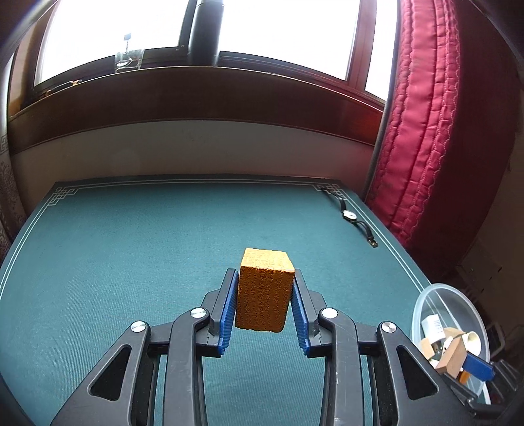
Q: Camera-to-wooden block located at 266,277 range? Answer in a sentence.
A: The distance from the camera to the wooden block located at 266,277 comes out to 105 millimeters.
